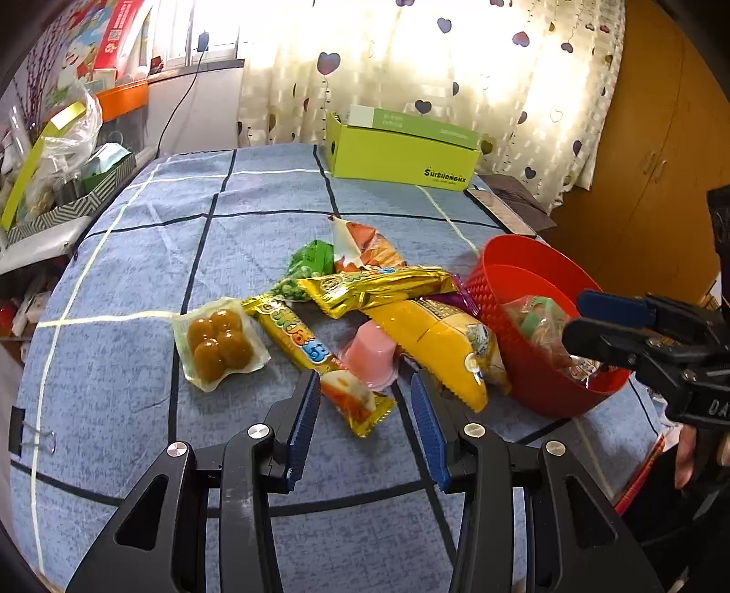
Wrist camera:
Query: hey which is further back, pixel (331, 205) or pixel (293, 502)
Result: pixel (331, 205)
Query: which is nearer, pixel (288, 226) or pixel (560, 344)
Result: pixel (560, 344)
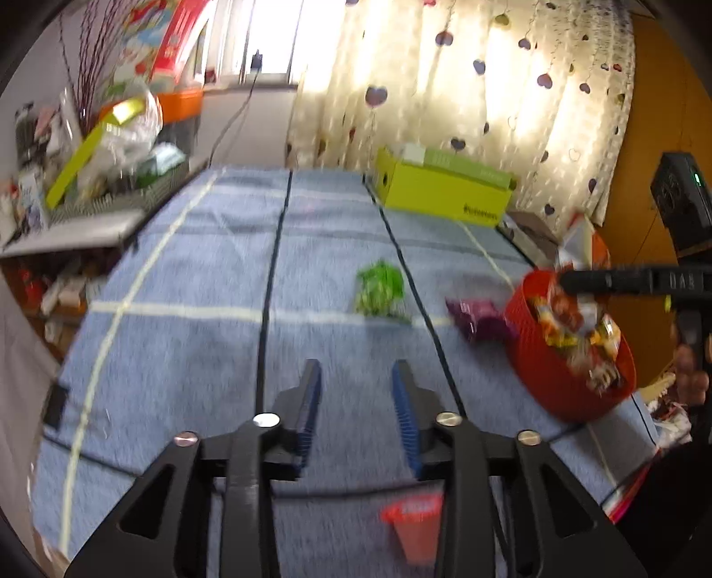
Query: hey which is further back, pixel (487, 294) or pixel (292, 405)
Result: pixel (487, 294)
Query: which is nearer, pixel (565, 148) or pixel (293, 443)
Result: pixel (293, 443)
